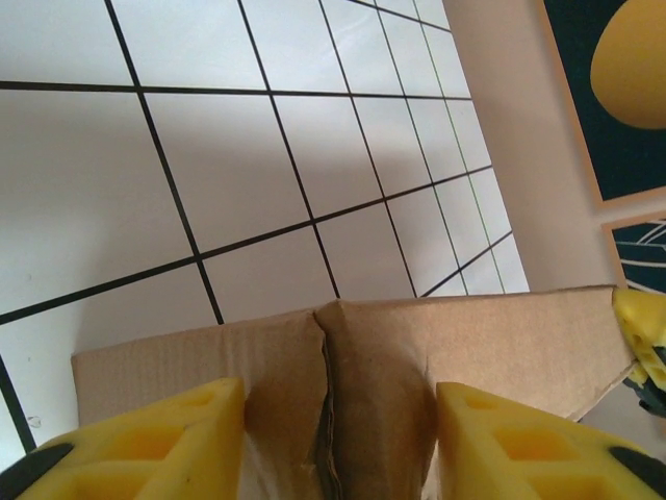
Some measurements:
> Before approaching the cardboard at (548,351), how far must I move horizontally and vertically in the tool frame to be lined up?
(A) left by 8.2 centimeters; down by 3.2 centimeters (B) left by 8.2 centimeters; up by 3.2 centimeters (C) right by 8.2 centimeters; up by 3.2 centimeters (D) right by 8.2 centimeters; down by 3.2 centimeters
(D)
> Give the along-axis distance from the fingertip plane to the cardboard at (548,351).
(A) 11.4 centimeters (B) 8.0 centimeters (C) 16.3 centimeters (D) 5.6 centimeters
(D)
